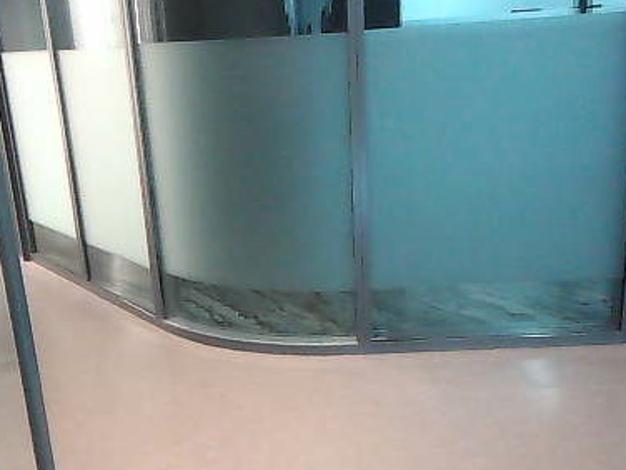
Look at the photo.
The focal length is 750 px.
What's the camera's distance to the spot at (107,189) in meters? 3.28 m
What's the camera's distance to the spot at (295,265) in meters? 2.84 m
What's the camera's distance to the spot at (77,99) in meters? 3.27 m
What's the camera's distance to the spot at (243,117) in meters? 2.72 m
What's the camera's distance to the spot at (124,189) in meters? 3.17 m
